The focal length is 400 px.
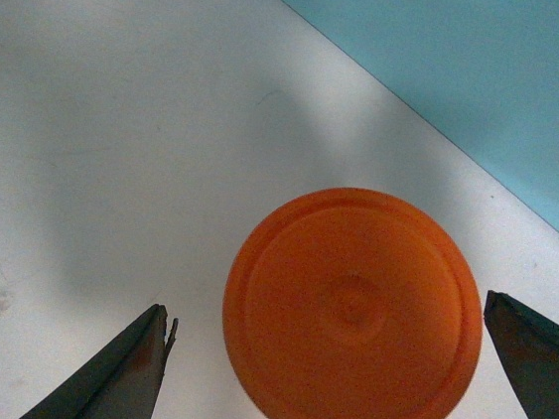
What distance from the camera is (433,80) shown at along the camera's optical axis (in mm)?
149

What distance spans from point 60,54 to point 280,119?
0.107 m

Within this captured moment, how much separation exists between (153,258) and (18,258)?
5.4 centimetres

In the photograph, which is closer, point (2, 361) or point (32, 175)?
point (2, 361)

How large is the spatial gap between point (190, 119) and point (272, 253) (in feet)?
0.375

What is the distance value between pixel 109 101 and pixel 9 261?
0.078m

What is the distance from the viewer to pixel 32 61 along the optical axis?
0.181m

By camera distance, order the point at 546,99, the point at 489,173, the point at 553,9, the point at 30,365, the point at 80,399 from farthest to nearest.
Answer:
the point at 489,173
the point at 30,365
the point at 546,99
the point at 553,9
the point at 80,399

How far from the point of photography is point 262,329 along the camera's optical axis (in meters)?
0.072

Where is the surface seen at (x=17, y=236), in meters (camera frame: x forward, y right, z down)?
(0.157, -0.105, 0.011)

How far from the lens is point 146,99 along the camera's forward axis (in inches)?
6.93

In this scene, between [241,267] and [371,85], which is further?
[371,85]

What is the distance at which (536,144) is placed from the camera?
133mm

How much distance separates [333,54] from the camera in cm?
18.4

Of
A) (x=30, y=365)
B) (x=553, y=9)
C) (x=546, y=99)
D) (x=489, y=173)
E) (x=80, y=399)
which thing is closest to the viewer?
(x=80, y=399)

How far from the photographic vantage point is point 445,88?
147 millimetres

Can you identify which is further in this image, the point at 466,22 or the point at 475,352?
the point at 466,22

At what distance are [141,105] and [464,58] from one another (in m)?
0.130

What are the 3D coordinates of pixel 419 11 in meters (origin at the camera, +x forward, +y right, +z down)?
(0.130, 0.046, -0.065)

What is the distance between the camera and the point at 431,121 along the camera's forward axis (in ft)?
0.550

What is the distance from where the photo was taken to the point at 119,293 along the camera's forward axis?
151 mm

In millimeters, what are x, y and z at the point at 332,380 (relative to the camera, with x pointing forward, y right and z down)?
(69, 9, 30)

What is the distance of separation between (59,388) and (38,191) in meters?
0.117
